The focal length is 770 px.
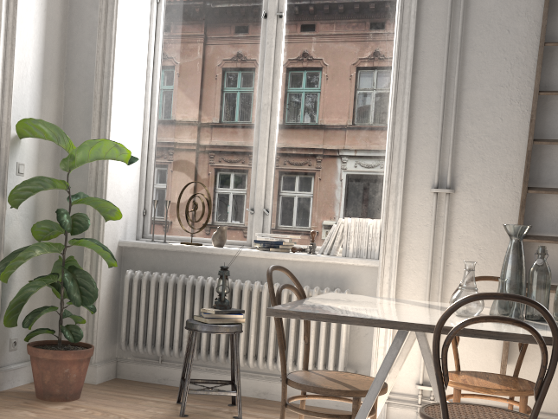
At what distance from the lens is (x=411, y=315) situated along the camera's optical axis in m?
2.96

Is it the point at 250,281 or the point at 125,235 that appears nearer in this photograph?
the point at 250,281

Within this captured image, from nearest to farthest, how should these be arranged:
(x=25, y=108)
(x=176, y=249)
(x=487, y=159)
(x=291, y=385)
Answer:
(x=291, y=385) < (x=487, y=159) < (x=25, y=108) < (x=176, y=249)

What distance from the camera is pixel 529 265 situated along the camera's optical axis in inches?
165

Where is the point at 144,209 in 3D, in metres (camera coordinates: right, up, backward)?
(-0.95, 0.00, -5.38)

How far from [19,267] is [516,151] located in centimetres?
299

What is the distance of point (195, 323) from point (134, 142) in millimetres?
1570

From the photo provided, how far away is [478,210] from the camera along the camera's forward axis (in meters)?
4.29

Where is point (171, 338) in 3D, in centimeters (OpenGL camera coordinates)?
(-70, -84, -491)

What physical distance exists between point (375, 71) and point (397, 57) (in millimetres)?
563

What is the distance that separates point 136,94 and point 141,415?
224cm

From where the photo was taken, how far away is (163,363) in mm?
5053

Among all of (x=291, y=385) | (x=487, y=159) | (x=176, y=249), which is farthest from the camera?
(x=176, y=249)

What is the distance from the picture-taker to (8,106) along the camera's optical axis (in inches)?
174

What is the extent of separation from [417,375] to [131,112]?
8.36 ft

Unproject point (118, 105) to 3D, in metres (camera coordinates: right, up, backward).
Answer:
(-1.06, 0.68, -5.03)

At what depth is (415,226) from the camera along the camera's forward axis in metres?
4.38

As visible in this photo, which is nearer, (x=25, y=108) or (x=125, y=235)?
(x=25, y=108)

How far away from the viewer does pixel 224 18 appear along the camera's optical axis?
5.31 meters

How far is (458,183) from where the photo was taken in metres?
4.32

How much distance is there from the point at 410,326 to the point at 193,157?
2.93 meters

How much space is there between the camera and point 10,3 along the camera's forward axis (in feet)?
14.6
